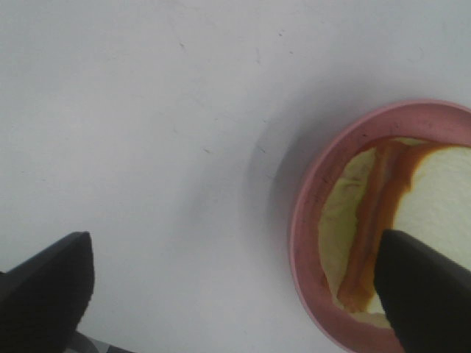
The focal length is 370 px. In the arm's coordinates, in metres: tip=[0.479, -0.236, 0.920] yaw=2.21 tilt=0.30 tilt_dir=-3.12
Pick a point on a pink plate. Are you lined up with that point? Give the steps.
Pink plate: at (436, 120)
Going straight down, the gripper lands at: (192, 177)
Gap right in the picture ~ 0.186 m
Gap up in the picture ~ 0.045 m
Picture right, in the arm's axes = (cos(yaw), sin(yaw)) = (cos(2.21), sin(2.21)) = (-0.597, 0.803)
Picture up, in the arm's axes = (-sin(yaw), cos(yaw)) = (-0.803, -0.597)
Move = gap right * picture right + gap up * picture up = 0.186 * (-0.597, 0.803) + 0.045 * (-0.803, -0.597) = (-0.147, 0.122) m
New position = tip + move = (0.479, -0.236) + (-0.147, 0.122) = (0.332, -0.114) m
Distance to move = sqrt((-0.147)**2 + 0.122**2) = 0.191 m
Lined up (within 0.02 m)? 0.191 >= 0.02, so no
